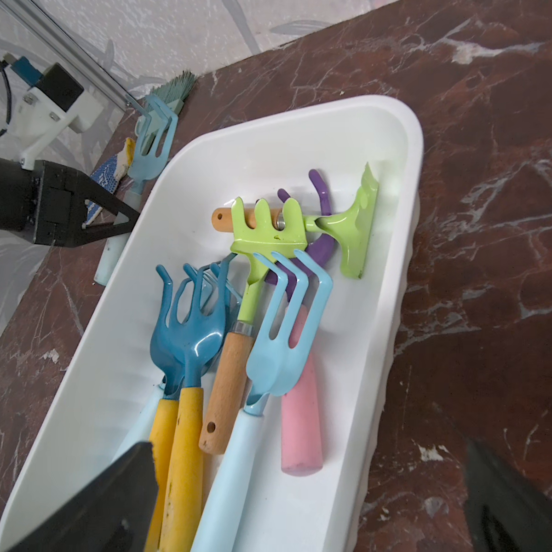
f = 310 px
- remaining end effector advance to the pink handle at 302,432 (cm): 6.7
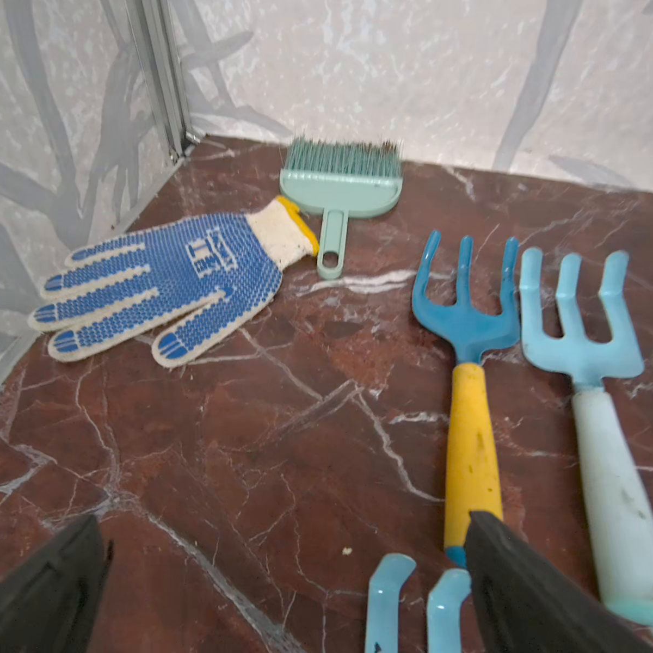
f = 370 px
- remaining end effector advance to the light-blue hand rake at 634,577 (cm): 2.9
